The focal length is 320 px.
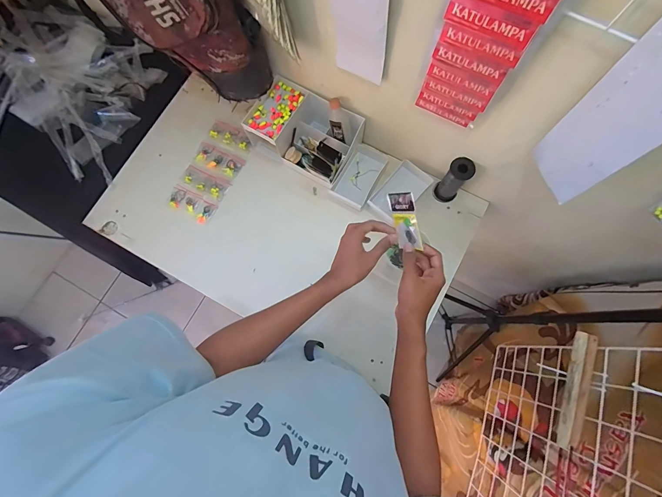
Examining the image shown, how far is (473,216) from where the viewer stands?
740 mm

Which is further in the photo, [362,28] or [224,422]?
[362,28]

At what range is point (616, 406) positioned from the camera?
583mm

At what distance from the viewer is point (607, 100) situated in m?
0.369

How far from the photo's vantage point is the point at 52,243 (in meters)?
1.268

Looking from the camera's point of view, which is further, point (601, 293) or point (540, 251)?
point (540, 251)

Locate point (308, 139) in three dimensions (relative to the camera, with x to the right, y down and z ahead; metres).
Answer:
(-0.056, -0.265, 0.787)

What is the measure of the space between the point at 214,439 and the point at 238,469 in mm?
28

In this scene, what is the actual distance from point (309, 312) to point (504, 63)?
1.381 feet

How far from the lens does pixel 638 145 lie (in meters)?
0.358

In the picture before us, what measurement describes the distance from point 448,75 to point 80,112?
2.805 feet

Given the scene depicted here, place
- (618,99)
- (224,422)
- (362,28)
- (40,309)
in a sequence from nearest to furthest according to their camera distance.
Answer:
(224,422) → (618,99) → (362,28) → (40,309)

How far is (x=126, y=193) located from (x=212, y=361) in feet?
1.865

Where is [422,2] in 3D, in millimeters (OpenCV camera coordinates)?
(122, -328, 431)

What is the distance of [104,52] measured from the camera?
2.711 feet

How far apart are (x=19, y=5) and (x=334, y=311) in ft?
3.806

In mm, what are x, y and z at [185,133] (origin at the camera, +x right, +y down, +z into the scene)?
(-357, -282, 793)

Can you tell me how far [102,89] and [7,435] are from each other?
2.833 ft

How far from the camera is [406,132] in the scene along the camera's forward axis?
690mm

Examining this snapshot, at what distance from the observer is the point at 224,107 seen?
789 millimetres

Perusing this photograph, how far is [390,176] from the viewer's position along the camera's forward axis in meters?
0.747

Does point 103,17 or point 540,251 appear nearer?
point 103,17

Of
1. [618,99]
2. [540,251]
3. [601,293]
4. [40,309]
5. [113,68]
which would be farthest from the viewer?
[40,309]
